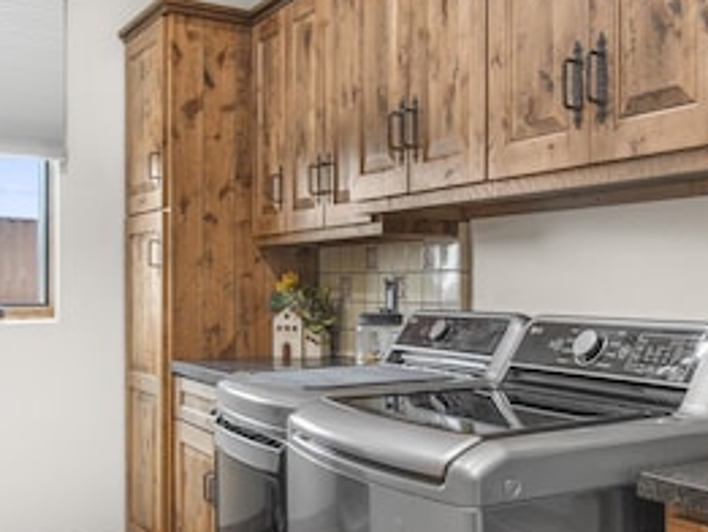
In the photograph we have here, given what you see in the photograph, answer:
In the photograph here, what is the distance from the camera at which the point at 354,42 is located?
2888 mm

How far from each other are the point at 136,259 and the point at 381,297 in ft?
3.84

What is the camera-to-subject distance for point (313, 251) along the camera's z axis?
3.98 meters

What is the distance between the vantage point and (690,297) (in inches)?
80.4

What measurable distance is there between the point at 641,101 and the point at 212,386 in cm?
192

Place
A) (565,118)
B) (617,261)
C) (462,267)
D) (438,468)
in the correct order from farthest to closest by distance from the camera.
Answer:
(462,267), (617,261), (565,118), (438,468)

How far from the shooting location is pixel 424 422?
165cm

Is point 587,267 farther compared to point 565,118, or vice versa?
point 587,267

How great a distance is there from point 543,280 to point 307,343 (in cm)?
135

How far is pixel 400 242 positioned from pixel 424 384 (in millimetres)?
1098

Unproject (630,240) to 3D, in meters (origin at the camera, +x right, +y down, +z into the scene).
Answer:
(0.68, -0.06, 2.23)

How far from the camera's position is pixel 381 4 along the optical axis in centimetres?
255

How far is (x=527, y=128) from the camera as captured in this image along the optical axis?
1968 mm

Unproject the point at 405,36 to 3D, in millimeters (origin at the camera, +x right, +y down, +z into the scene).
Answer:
(138, -582, 2404)

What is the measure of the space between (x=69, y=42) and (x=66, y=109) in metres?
0.28

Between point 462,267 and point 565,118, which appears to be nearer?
point 565,118

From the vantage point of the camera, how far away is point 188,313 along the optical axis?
369 cm

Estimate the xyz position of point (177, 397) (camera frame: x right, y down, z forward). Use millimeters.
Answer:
(-632, 487, 3587)

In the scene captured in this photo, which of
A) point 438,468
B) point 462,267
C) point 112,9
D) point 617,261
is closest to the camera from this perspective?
point 438,468

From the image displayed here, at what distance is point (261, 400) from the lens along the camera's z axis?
7.19 feet

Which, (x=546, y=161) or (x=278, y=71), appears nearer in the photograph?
(x=546, y=161)

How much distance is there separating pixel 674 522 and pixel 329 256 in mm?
2640

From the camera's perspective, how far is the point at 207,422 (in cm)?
322
